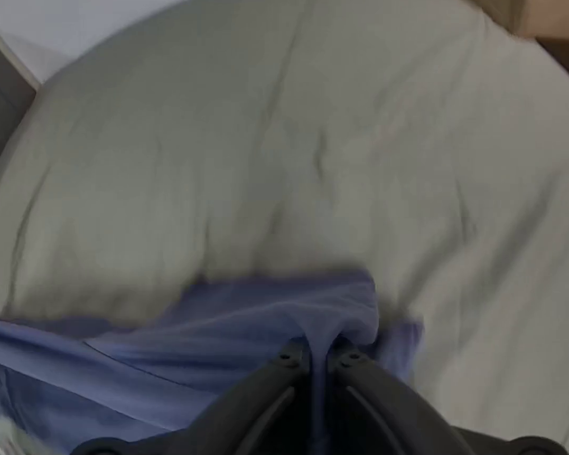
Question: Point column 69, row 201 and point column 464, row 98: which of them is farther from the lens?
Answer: point column 69, row 201

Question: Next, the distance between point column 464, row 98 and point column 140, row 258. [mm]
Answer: approx. 436 mm

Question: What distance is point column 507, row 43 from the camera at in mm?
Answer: approx. 331 mm

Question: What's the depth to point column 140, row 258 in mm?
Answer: approx. 327 mm

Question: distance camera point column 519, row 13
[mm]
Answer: approx. 306 mm

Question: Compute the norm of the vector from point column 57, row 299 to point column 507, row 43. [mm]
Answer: approx. 791 mm

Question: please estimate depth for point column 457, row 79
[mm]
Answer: approx. 318 mm

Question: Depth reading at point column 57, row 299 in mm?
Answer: approx. 345 mm

